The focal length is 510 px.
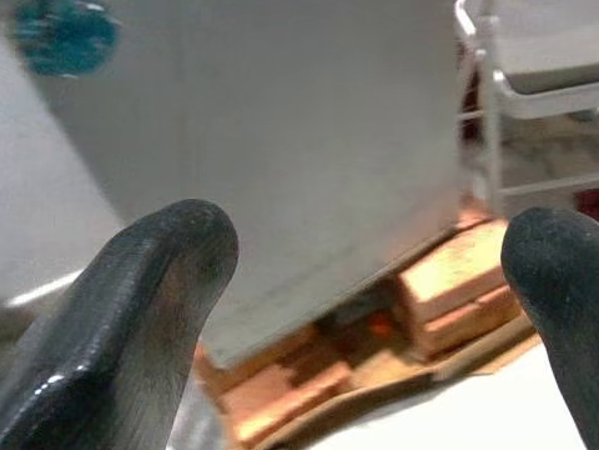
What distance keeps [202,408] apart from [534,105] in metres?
0.761

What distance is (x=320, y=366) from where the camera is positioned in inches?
33.83

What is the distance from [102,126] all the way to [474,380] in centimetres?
70.9

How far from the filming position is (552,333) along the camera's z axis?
84 millimetres

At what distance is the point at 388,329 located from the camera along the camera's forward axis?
3.075ft

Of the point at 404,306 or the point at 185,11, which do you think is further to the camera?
the point at 404,306

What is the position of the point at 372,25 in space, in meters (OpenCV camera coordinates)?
(0.076, -0.208, 0.514)

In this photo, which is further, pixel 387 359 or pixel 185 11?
pixel 387 359

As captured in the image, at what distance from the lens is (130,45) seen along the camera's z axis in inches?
16.38

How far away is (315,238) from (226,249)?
1.812 feet

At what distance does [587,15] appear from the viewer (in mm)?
827

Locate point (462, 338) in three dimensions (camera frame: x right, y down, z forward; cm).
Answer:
(27.5, 19.1, 84.8)

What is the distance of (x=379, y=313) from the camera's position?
96.0 centimetres

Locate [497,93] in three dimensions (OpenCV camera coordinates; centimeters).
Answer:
(31.6, -21.0, 77.8)

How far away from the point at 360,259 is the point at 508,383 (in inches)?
13.90

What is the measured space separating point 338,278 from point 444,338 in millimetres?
235

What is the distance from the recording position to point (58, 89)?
1.355 feet

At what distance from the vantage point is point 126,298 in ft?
0.216

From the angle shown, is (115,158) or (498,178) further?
(498,178)

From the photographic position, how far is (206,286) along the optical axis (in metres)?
0.093

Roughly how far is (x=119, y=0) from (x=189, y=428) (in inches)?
29.19
